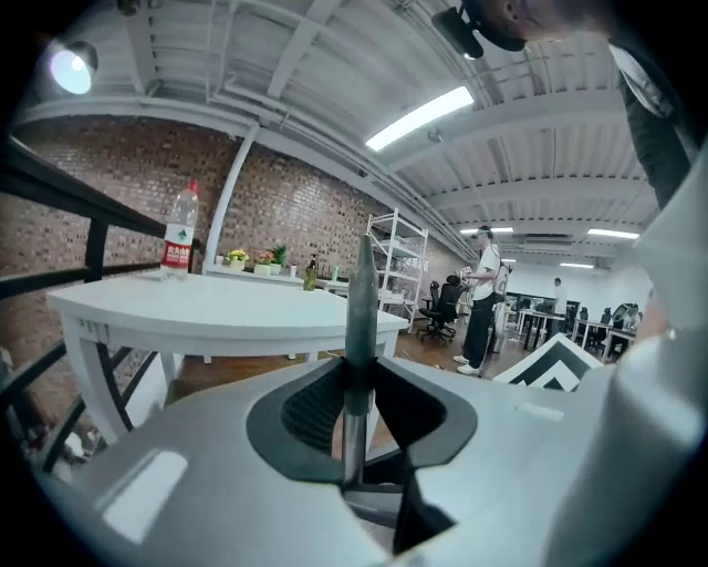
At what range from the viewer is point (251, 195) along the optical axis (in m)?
1.595

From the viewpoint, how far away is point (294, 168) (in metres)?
1.844

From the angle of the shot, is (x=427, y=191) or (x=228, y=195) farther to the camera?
(x=427, y=191)

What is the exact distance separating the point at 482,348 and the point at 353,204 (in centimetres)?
255.5

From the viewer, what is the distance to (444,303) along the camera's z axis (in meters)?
2.627

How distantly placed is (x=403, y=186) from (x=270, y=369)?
122.75 inches

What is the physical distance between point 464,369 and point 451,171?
287.9cm

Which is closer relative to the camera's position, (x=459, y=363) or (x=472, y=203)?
(x=459, y=363)

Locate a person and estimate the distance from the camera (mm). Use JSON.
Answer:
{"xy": [485, 294], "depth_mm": 1506}

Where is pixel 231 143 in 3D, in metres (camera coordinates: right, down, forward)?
(-1.427, -1.576, 1.324)

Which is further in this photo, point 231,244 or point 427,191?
point 427,191

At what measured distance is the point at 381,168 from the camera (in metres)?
2.140

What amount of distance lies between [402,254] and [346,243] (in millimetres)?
905

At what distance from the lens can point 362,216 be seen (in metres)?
2.585

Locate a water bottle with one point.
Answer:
(180, 227)

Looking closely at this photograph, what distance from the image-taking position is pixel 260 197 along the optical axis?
165.9 centimetres

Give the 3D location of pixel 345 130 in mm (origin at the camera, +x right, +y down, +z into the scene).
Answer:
(-130, -1939, 1723)

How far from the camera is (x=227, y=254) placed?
152.8 centimetres

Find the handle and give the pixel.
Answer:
[362, 298]

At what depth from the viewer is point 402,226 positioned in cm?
247.2
